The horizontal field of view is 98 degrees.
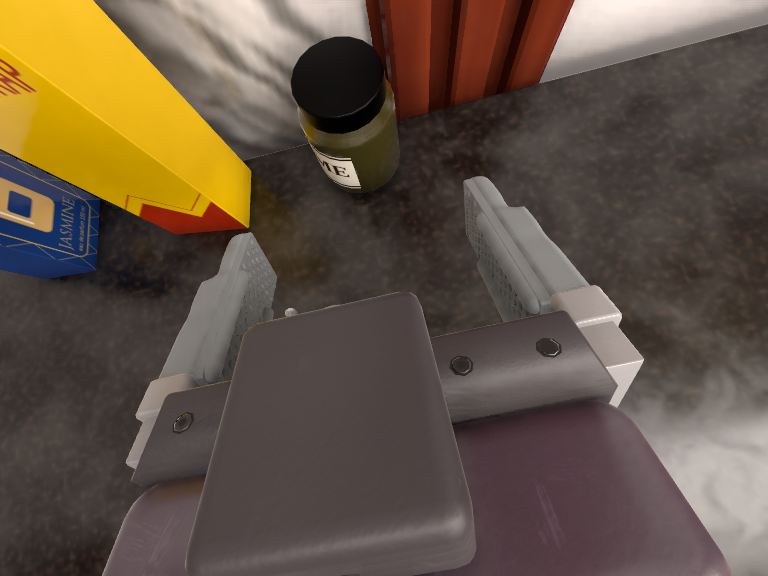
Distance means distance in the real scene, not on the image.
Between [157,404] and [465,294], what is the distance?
234mm

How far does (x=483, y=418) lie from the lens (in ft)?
0.20

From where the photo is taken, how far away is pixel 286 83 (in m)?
0.28

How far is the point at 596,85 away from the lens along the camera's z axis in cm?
30.6

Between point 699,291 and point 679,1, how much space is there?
0.25 metres

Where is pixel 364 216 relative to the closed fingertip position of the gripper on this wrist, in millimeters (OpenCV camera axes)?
(-8, -39, 150)

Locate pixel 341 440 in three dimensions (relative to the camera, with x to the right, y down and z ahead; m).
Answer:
(-0.005, 0.018, 0.040)

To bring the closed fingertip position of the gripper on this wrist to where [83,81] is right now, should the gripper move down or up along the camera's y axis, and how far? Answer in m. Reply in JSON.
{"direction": "up", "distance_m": 0.073}

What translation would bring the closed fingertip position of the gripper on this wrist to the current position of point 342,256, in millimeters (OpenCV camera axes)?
(-27, -2, 145)

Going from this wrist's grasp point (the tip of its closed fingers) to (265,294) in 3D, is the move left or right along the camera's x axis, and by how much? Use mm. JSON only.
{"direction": "left", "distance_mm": 42}

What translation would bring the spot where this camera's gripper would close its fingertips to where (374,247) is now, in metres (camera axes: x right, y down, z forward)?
(0.001, -0.010, 0.143)

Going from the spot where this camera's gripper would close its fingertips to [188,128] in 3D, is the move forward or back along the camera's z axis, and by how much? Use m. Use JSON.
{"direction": "forward", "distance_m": 0.081}

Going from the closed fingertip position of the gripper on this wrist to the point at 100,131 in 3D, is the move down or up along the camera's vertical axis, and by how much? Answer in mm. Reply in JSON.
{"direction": "up", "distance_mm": 57}

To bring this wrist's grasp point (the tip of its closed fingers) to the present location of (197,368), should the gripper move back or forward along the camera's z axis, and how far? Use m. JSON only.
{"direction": "back", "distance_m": 0.059}

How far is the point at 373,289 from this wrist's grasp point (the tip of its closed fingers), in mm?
139

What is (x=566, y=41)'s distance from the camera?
11.92 inches

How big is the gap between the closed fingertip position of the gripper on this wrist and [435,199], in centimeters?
16.5

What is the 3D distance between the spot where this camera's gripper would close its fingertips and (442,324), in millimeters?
148

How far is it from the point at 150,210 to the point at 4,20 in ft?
0.50

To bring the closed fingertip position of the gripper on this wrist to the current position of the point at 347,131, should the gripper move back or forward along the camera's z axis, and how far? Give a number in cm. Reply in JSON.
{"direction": "forward", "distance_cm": 7.1}
